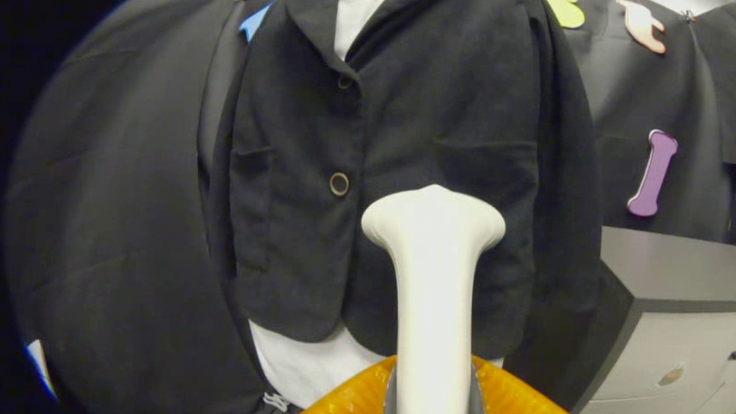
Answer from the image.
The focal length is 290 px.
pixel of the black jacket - x=393, y=158
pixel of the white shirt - x=302, y=370
